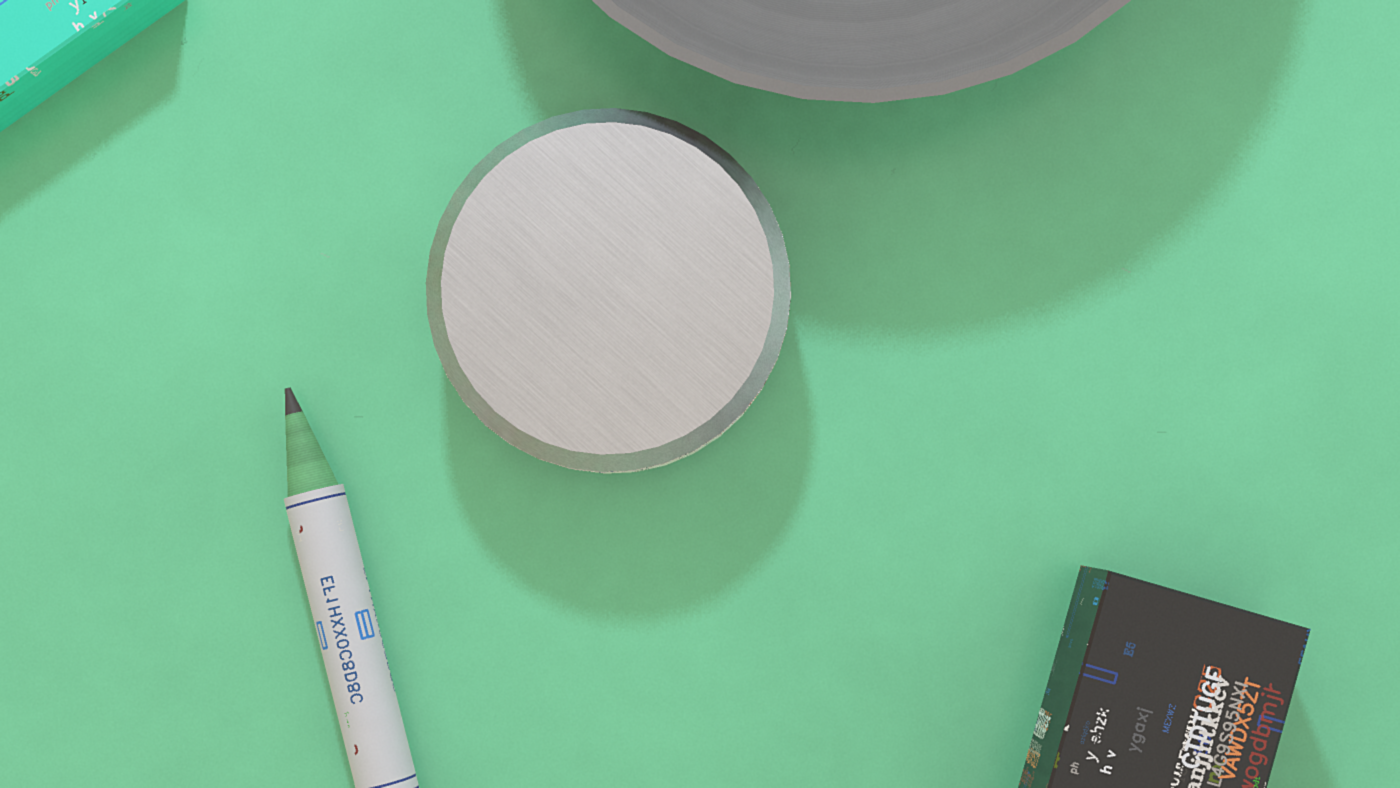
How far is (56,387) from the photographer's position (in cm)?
57.4

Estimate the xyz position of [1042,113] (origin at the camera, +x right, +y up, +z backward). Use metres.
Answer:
(0.085, 0.069, -0.577)

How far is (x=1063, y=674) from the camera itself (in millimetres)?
551

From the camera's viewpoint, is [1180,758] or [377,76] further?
[377,76]

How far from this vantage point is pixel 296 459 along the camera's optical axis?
1.842 feet

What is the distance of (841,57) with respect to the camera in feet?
1.804

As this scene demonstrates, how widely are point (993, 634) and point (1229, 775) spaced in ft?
0.228

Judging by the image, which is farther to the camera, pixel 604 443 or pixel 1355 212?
pixel 1355 212

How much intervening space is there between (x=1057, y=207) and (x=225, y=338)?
20.7cm

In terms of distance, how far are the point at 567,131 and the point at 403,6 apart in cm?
6.6

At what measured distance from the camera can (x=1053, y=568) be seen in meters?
0.572

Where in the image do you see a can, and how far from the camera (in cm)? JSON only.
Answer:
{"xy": [608, 290], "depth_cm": 54.0}

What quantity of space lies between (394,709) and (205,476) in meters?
0.074

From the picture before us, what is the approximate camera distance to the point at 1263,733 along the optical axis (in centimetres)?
53.0

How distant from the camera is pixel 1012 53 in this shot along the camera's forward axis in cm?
53.2

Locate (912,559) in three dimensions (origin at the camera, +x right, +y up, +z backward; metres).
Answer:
(0.052, -0.041, -0.572)

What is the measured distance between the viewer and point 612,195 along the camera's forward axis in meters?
0.541
